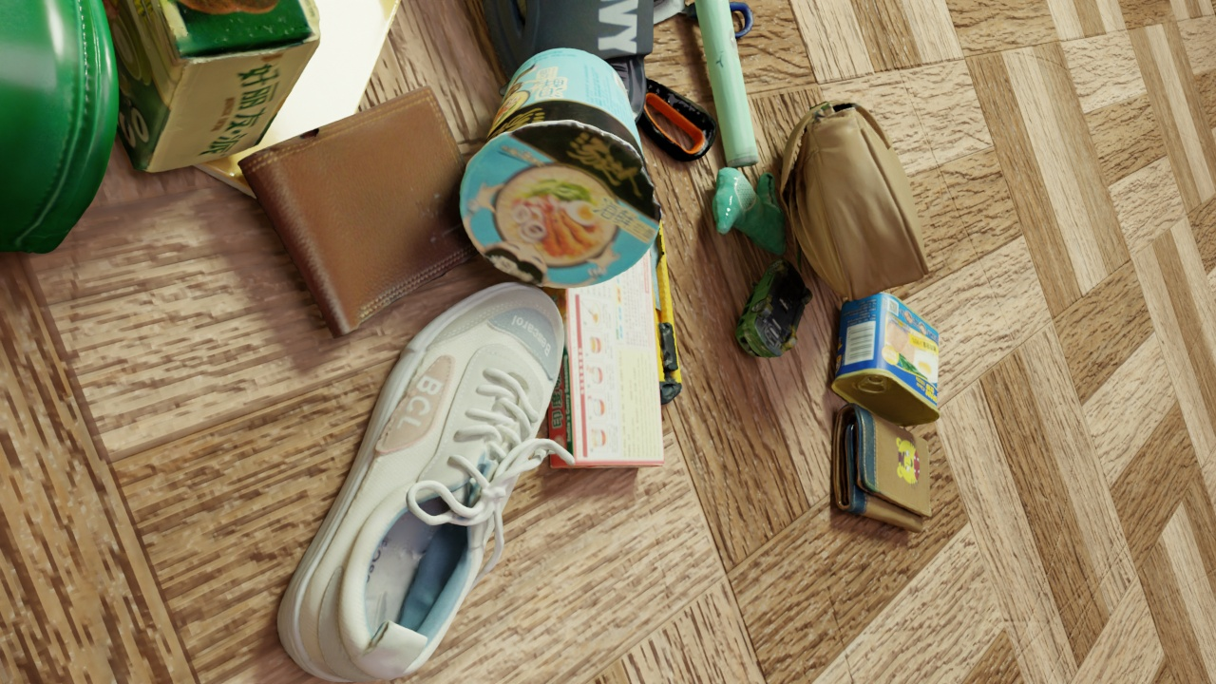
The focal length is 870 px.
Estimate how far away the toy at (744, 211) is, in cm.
69.7
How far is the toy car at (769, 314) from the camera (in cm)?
68.1
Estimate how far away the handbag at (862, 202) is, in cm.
68.0
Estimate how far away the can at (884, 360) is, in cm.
75.6
